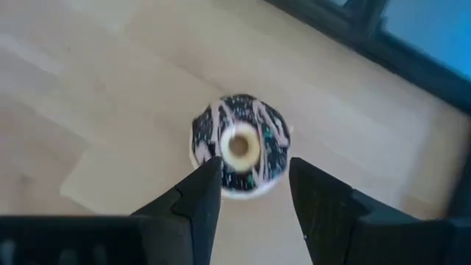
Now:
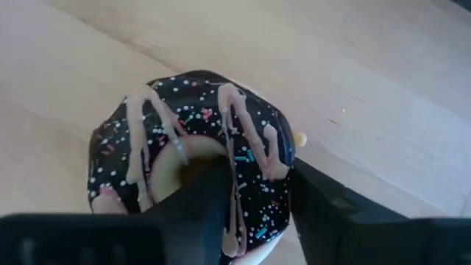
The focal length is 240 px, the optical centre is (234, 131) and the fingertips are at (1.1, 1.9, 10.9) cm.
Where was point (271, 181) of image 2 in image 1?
[281, 146]
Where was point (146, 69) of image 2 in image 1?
[209, 91]
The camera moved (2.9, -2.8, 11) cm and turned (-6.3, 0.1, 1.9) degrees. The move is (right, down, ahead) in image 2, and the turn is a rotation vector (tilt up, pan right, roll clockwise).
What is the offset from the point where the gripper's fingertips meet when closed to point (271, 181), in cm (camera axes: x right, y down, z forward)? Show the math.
Same point in image 1: (281, 146)
Lens distortion: small
Without the rotation = (281, 146) rotated by (6.3, -0.1, -1.9) degrees = (281, 118)
Shift in y = 118 - 181 = -63 px
Pixels from centre = 118 - 131 = -13 px
Depth = (focal length · move down - pixels from centre · move ahead) / shift = (240 · (-2.8) - (-13) · 11) / (-63) = (-672 - (-143)) / (-63) = -529 / (-63) = 8.4 cm
Right of the camera = (x - centre x) · depth / focal length = (271 - 234) · 8.4 / 240 = 1.3 cm
Down from the camera = (y - centre y) · depth / focal length = (181 - 131) · 8.4 / 240 = 1.8 cm
Offset = (right, down, depth) - fingertips = (1.3, 1.8, 8.4) - (1.1, 1.9, 10.9) = (0.2, -0.1, -2.5) cm
Between the fingers? yes
